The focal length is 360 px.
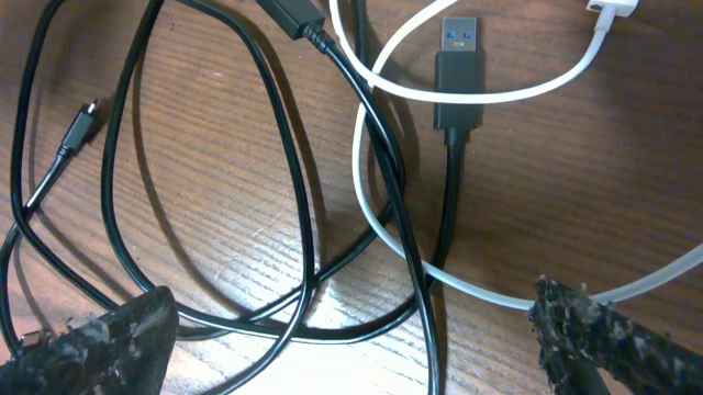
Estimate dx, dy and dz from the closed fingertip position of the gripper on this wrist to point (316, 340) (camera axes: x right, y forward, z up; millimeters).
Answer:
(-12, 46, -22)

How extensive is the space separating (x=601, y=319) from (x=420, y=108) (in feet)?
0.300

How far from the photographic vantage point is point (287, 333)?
0.140 metres

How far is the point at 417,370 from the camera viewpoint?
13.2 centimetres

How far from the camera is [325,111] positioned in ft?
0.485

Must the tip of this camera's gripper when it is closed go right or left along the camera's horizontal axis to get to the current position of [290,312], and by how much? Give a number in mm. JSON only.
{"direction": "left", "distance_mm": 24}

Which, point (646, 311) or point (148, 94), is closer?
point (646, 311)

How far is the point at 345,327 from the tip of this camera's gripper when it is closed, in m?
0.048

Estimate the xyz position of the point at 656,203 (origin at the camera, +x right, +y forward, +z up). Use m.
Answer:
(0.100, 0.114, -0.002)

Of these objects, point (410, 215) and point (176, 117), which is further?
point (176, 117)

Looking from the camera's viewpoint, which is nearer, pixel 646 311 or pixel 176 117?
pixel 646 311

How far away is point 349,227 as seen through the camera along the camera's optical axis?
0.142 meters

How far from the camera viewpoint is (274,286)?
0.490 feet

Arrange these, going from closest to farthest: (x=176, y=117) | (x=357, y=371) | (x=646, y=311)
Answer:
1. (x=646, y=311)
2. (x=357, y=371)
3. (x=176, y=117)

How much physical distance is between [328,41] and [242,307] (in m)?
0.114

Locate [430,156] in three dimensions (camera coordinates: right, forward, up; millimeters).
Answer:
(31, 135, 15)

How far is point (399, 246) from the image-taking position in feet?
0.434

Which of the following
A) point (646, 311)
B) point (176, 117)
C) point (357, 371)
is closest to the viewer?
point (646, 311)

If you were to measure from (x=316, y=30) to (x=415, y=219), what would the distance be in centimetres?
7.8

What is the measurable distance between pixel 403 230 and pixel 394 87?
0.052m

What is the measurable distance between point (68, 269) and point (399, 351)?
0.167 meters

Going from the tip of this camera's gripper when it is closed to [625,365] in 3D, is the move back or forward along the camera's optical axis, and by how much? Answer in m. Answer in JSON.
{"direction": "back", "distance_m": 0.030}

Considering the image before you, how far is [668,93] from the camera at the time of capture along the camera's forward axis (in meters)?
0.115

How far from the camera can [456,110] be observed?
128 mm

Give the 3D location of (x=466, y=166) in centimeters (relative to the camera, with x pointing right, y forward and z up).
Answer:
(4.3, 13.1, 1.1)

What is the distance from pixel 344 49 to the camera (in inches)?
5.62

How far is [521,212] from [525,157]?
20mm
